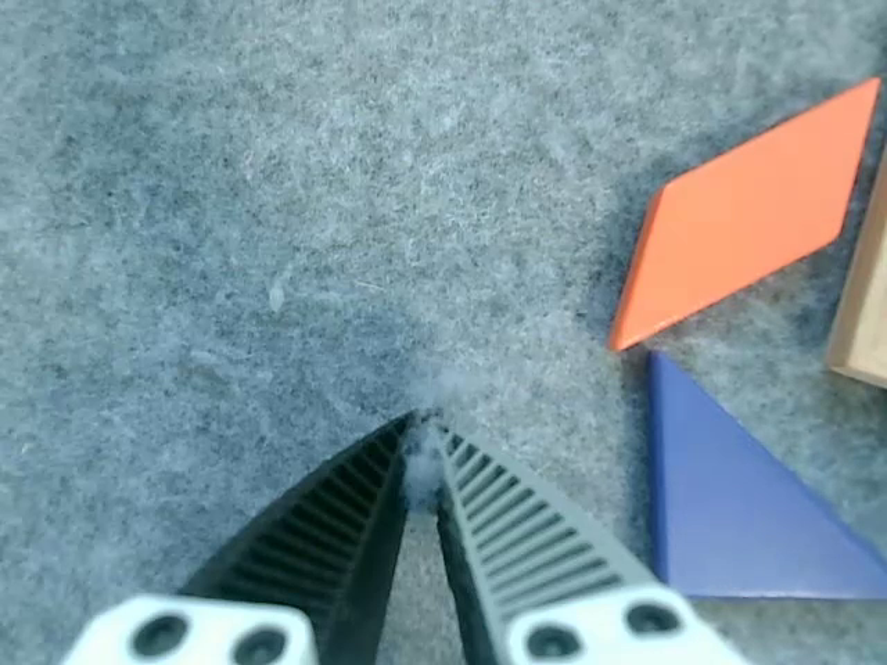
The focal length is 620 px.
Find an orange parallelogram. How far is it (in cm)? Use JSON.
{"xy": [747, 209], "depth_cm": 12.1}
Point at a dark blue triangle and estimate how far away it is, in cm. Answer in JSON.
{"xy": [736, 520], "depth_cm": 11.7}
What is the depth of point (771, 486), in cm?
11.8
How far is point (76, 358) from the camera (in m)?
0.138
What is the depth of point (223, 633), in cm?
7.2
